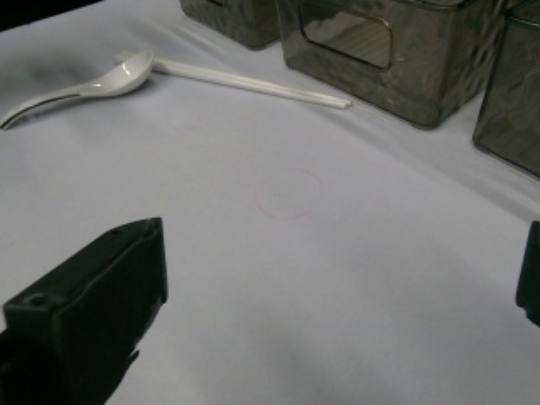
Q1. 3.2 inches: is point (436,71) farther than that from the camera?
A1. Yes

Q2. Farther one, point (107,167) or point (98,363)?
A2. Point (107,167)

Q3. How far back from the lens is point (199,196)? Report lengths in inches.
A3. ~8.8 inches

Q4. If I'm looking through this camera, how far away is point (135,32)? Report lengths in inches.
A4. ~16.6 inches

